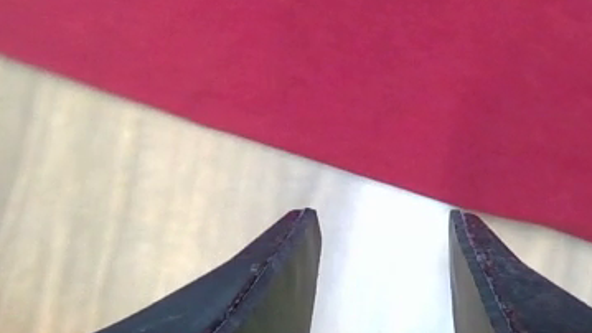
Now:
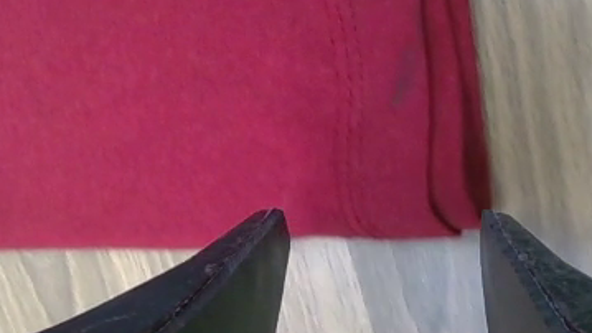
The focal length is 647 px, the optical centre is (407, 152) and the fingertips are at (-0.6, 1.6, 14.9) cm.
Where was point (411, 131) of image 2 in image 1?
out of view
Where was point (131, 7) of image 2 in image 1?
[496, 24]
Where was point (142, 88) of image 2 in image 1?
[473, 81]
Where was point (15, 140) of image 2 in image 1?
[347, 75]
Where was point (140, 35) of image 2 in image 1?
[492, 45]
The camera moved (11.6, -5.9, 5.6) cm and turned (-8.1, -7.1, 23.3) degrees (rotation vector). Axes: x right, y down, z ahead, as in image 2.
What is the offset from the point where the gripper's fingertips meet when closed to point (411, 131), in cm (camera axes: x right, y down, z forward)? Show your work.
Same point in image 1: out of view, so can't triangulate
Estimated depth: about 16.7 cm
Right of the camera = (x - centre x) * depth / focal length = (411 - 407) * 16.7 / 647 = 0.1 cm
Down from the camera = (y - centre y) * depth / focal length = (131 - 152) * 16.7 / 647 = -0.5 cm
Offset = (right, down, depth) - fingertips = (0.1, -0.5, 16.7) - (-0.6, 1.6, 14.9) = (0.7, -2.1, 1.8) cm
If I closed now, would that point be between the fingertips? no
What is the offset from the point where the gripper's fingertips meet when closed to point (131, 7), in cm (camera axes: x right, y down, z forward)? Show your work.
Same point in image 1: (496, 24)
Lens distortion: small
With the camera's turn undone = (496, 24) rotated by (8.1, 7.1, -23.3) degrees = (502, -119)
Shift in x = 502 - 131 = 371 px
Pixels from centre = 502 - 407 = 95 px
Depth = (focal length * move right - pixels from centre * move ahead) / shift = (647 * 11.6 - 95 * 5.6) / 371 = (7505.2 - 532) / 371 = 6973.2 / 371 = 18.8 cm
Right of the camera = (x - centre x) * depth / focal length = (131 - 407) * 18.8 / 647 = -8.0 cm
Down from the camera = (y - centre y) * depth / focal length = (7 - 152) * 18.8 / 647 = -4.2 cm
Offset = (right, down, depth) - fingertips = (-8.0, -4.2, 18.8) - (-0.6, 1.6, 14.9) = (-7.4, -5.8, 3.9) cm
If I closed now, would that point be between the fingertips? no
